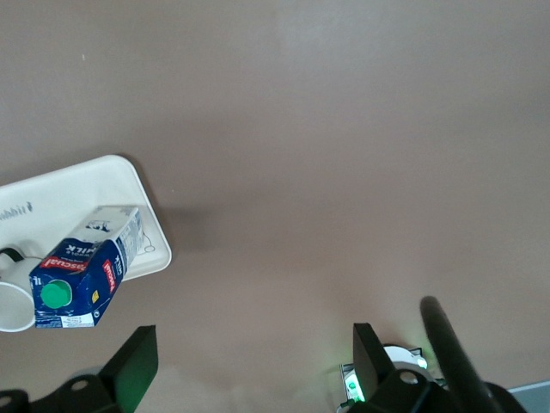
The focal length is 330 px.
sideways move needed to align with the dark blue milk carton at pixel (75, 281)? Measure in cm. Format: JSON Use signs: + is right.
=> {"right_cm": -22.3}
